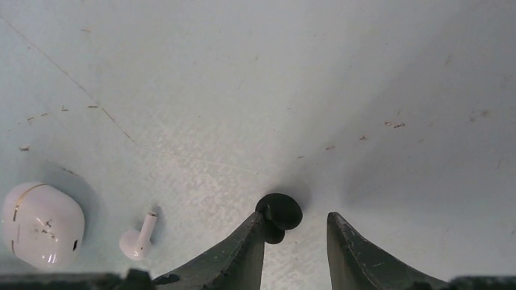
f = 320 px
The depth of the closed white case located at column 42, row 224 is eighteen centimetres.
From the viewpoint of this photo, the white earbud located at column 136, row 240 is eighteen centimetres away.
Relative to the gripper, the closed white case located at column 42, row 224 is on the left.
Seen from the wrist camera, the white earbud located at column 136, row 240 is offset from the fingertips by nine centimetres left.
